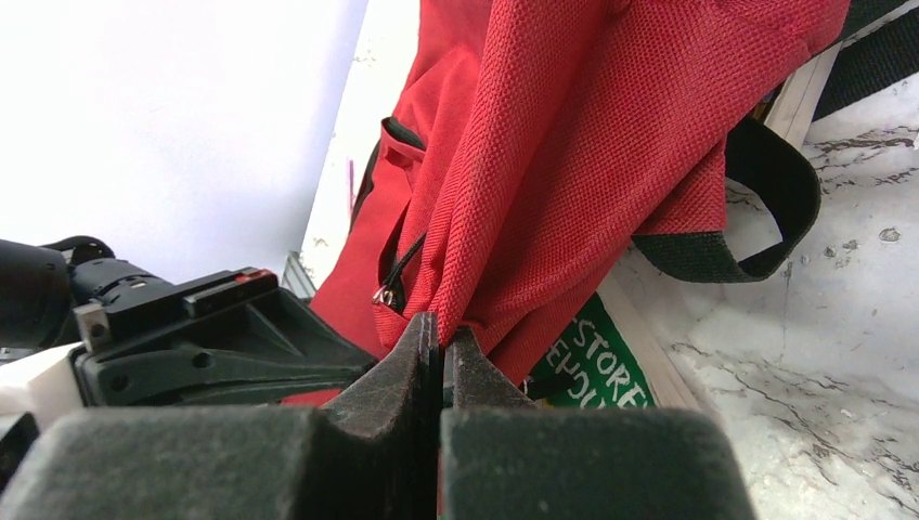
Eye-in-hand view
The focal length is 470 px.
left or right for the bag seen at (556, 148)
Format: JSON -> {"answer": "right"}
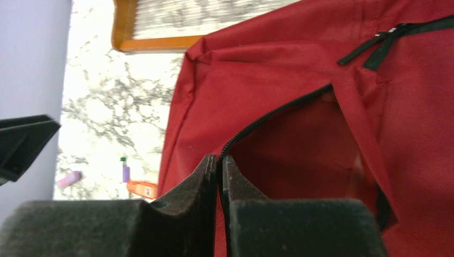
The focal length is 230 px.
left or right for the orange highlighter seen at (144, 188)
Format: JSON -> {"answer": "left"}
